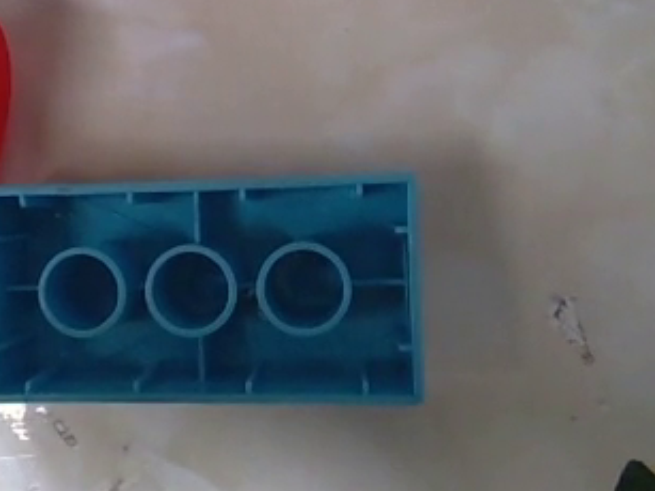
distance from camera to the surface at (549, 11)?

Depth: 13.8 cm.

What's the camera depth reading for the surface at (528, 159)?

Approximately 14.0 cm.

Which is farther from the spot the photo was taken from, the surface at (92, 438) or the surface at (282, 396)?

It would be the surface at (92, 438).

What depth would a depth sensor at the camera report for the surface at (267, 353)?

The depth is 13.1 cm.

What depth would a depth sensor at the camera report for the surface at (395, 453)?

It's about 14.2 cm away.

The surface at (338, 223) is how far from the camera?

About 12.6 cm.

